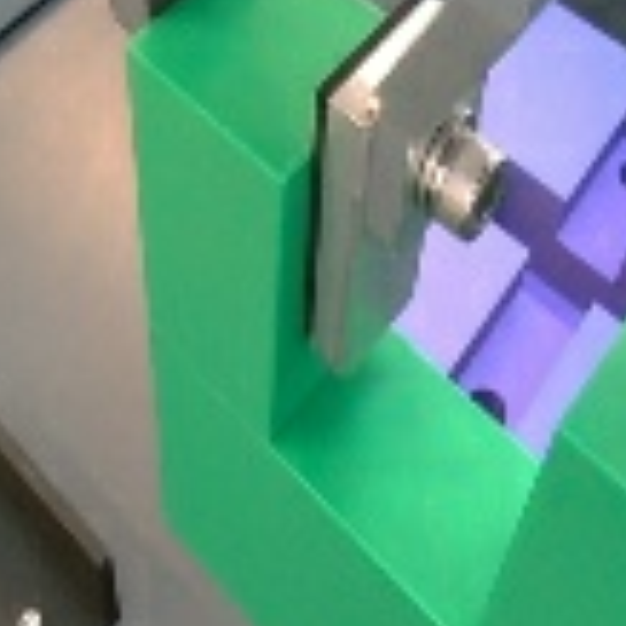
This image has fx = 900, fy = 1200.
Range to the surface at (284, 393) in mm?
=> The camera is 142 millimetres from the surface at (284, 393).
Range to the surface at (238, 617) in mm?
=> The camera is 395 millimetres from the surface at (238, 617).
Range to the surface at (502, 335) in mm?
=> The camera is 443 millimetres from the surface at (502, 335).
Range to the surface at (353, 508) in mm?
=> The camera is 144 millimetres from the surface at (353, 508).
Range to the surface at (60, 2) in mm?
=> The camera is 580 millimetres from the surface at (60, 2).
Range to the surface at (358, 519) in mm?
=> The camera is 143 millimetres from the surface at (358, 519).
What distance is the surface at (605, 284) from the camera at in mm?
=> 467 millimetres, roughly.
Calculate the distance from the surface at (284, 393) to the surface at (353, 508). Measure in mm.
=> 18 millimetres or so.
